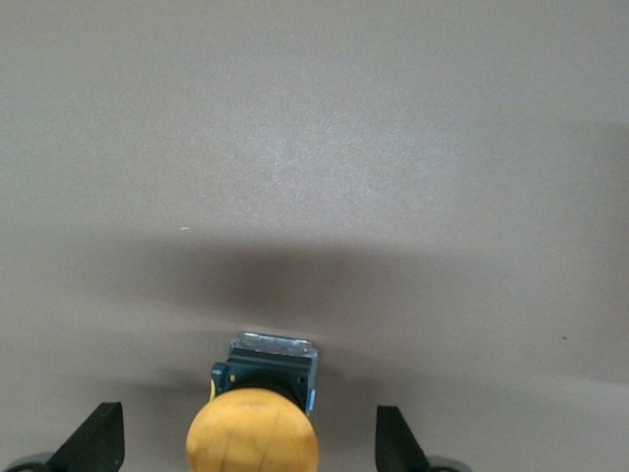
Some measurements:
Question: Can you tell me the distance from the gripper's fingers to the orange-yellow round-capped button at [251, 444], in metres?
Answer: 0.043 m in a straight line.

